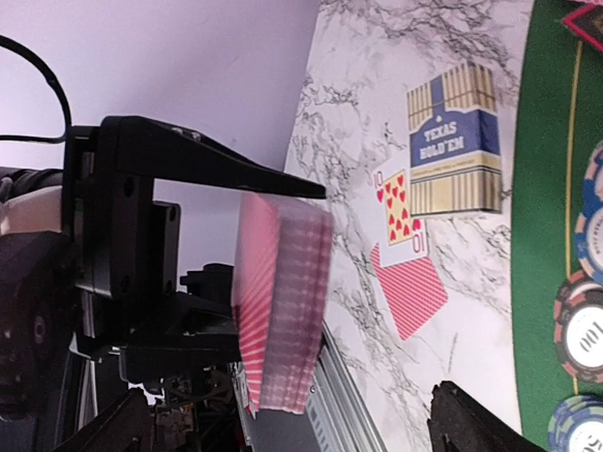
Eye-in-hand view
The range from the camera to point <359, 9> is 0.340 m.
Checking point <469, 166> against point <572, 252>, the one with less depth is point <572, 252>.
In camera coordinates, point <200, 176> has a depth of 0.122 m.
